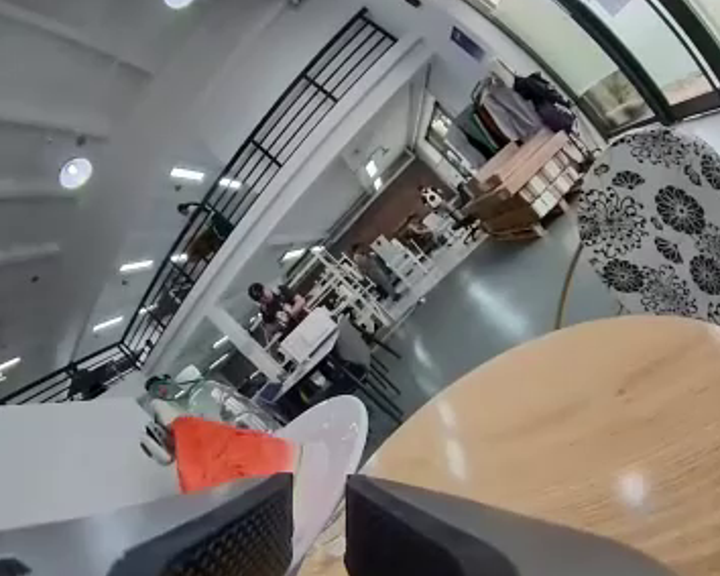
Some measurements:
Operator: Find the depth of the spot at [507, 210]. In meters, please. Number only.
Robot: 2.87
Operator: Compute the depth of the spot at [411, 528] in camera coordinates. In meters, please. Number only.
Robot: 0.07
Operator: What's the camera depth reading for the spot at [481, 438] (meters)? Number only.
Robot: 0.35
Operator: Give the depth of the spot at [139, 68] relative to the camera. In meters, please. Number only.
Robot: 3.53
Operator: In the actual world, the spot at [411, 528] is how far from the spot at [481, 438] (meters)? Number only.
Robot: 0.34
